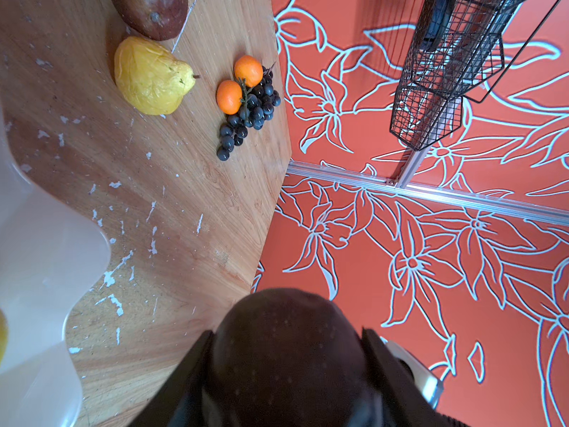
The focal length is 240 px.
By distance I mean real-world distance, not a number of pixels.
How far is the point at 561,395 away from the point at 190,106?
0.988 m

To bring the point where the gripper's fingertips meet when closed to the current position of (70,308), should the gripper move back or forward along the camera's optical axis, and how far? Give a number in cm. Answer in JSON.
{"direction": "forward", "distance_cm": 5.2}

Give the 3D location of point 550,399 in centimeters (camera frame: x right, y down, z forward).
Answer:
(63.9, 41.6, 57.9)

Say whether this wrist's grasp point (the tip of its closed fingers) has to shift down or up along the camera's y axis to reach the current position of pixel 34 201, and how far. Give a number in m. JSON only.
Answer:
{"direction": "up", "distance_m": 0.053}

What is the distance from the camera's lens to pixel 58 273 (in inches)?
5.44

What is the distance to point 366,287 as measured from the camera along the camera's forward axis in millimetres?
730

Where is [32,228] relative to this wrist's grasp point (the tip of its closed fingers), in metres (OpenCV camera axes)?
(-0.131, -0.041, 0.030)

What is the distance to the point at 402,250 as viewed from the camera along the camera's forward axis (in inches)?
29.81

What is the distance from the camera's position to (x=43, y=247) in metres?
0.131

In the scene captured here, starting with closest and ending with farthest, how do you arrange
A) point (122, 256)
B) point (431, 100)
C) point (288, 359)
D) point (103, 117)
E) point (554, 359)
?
point (288, 359) < point (103, 117) < point (122, 256) < point (431, 100) < point (554, 359)

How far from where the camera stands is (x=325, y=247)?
31.30 inches

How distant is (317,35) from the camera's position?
48.4 cm

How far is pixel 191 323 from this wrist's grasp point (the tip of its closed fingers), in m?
0.366

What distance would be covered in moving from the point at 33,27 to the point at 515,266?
40.43 inches

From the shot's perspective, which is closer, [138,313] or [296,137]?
[138,313]

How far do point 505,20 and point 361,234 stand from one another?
22.24 inches

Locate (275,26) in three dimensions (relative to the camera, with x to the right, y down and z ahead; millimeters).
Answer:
(-19, -367, 491)

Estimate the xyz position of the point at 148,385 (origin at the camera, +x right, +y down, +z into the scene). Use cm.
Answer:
(-18.0, 21.2, 32.5)

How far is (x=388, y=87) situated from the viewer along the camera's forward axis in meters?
0.540

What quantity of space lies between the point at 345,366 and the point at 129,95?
22.9 cm

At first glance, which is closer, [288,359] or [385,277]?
[288,359]

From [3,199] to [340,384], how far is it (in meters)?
0.164

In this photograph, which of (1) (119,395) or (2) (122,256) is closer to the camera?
(2) (122,256)

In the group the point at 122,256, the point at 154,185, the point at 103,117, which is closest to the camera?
the point at 103,117

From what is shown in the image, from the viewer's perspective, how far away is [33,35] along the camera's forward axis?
0.145m

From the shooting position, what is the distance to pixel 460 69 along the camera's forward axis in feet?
1.449
